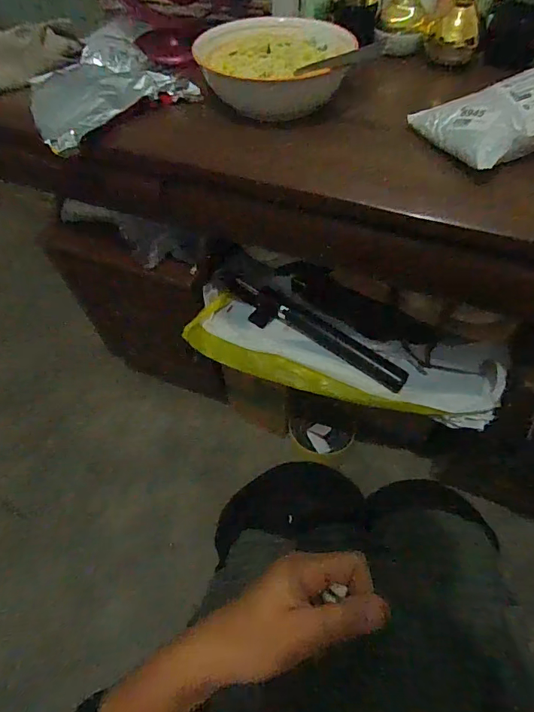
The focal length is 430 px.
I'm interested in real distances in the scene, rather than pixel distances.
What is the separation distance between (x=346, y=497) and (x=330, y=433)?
0.467m

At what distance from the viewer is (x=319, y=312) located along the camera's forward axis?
2.280 ft

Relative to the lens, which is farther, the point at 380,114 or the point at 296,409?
the point at 296,409

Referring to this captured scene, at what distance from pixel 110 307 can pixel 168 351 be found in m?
0.150

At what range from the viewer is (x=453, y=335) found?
0.615 m

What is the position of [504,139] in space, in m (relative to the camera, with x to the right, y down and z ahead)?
(0.217, -0.198, 0.392)

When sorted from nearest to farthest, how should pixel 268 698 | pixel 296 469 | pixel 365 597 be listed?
1. pixel 365 597
2. pixel 268 698
3. pixel 296 469

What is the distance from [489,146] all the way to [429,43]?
0.873 ft

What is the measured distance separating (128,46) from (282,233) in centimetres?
31.5

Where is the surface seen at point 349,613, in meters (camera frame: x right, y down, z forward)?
(0.052, 0.163, 0.270)

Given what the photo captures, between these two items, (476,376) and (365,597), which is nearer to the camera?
(365,597)

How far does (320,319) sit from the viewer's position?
27.39 inches

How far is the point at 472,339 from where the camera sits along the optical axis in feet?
1.986

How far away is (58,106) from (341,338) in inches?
19.11

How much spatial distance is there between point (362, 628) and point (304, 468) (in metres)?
0.198

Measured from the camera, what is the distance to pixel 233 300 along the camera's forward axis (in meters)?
0.714

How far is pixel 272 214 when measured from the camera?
0.664 meters

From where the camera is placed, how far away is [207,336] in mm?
704

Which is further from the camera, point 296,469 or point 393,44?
point 393,44

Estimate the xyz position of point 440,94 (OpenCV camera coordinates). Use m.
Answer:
(0.241, -0.363, 0.595)

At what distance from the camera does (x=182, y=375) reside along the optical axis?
0.955m

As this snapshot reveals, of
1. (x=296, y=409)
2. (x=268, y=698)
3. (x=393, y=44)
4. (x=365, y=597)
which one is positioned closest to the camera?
(x=365, y=597)

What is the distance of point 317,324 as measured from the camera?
2.287ft
